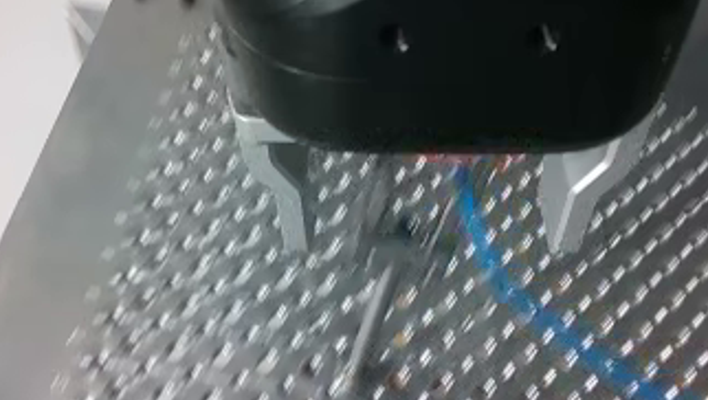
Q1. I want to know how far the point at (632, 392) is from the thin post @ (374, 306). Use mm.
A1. about 153 mm

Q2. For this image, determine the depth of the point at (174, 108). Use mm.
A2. about 371 mm

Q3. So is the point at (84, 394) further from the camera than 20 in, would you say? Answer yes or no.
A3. no

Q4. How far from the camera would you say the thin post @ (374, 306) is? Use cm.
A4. about 24.0 cm

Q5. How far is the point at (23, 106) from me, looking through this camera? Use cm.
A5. about 38.4 cm

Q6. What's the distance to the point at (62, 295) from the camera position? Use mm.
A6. about 308 mm

